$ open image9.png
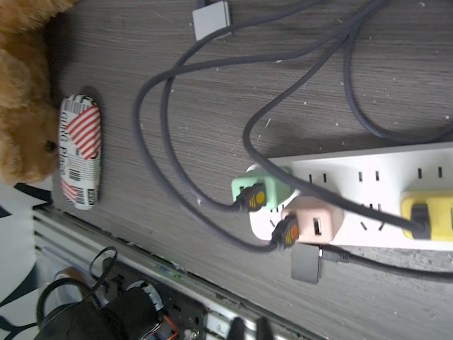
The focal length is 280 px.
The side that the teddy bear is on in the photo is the left.
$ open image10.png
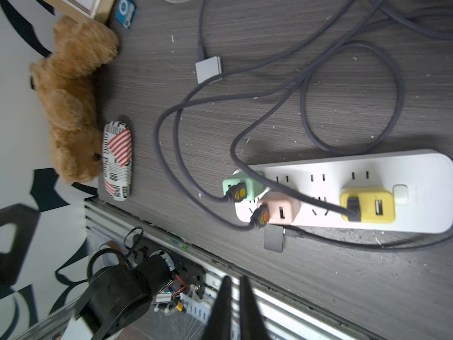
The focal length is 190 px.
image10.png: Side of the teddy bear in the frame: left.
